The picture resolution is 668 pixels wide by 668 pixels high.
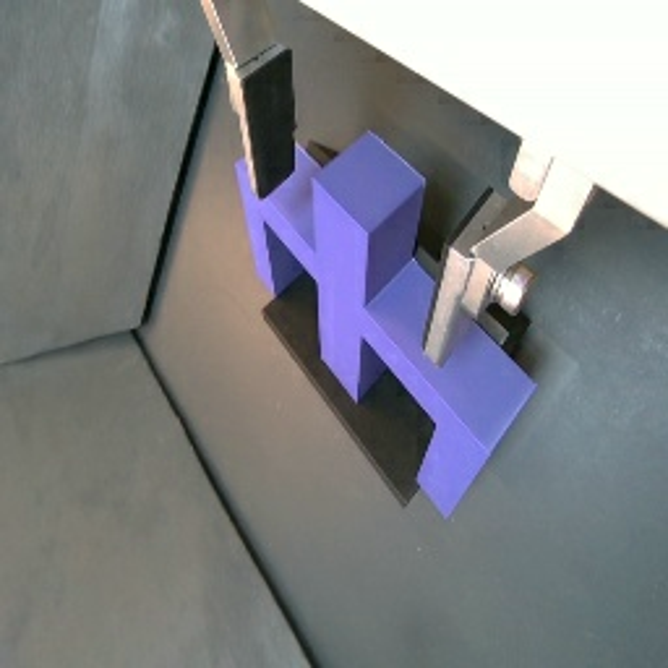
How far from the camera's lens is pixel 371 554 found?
0.26 meters

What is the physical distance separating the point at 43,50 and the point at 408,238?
1.016ft

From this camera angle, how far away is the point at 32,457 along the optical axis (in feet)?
1.20

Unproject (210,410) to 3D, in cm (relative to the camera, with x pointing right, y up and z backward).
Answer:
(-10.0, -5.0, -35.0)

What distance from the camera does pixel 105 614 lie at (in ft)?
1.02

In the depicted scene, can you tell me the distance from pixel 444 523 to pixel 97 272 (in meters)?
0.33

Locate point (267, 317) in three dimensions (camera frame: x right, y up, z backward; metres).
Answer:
(-0.036, 0.008, -0.249)

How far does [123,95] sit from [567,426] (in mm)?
344

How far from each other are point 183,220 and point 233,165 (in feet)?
0.23

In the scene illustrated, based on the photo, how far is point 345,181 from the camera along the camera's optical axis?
151 millimetres

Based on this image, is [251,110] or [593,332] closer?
[251,110]

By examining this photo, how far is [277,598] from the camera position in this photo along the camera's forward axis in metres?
0.32

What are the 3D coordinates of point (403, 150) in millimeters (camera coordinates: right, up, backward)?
(43, 78, -230)

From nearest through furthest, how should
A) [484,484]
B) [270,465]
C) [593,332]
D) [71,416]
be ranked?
[593,332], [484,484], [270,465], [71,416]

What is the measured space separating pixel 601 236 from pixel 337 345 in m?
0.12

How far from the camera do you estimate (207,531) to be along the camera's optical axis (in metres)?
0.33

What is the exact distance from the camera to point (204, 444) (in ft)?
1.17

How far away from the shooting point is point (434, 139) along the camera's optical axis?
21.9cm

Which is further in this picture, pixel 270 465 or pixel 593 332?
pixel 270 465

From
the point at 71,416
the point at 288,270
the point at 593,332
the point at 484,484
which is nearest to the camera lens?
the point at 593,332

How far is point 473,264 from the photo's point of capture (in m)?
0.11

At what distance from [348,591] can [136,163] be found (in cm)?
29.7
